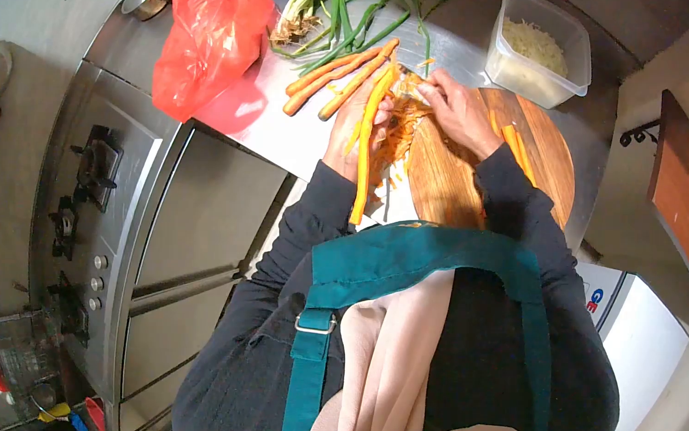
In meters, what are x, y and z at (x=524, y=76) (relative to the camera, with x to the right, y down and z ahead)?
(0.304, -0.235, 0.367)

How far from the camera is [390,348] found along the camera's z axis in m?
0.167

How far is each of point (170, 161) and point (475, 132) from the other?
607 mm

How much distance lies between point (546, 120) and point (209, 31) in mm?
628

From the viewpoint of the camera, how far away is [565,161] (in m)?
0.390

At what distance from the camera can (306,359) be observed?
0.593 ft

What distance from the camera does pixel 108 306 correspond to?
1.796ft

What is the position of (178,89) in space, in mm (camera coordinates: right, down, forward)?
(-259, -194, 356)

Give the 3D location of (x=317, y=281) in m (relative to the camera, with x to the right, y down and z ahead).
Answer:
(-0.024, 0.060, 0.250)

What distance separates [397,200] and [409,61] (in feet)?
0.869

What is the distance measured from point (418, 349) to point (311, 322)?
0.084 m

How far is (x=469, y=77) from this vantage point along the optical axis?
0.442m

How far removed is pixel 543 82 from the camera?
35.3 centimetres

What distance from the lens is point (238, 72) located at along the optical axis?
1.519 ft

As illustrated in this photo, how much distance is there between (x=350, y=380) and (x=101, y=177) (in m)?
0.818

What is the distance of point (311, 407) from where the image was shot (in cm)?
15.0

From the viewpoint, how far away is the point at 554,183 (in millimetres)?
396
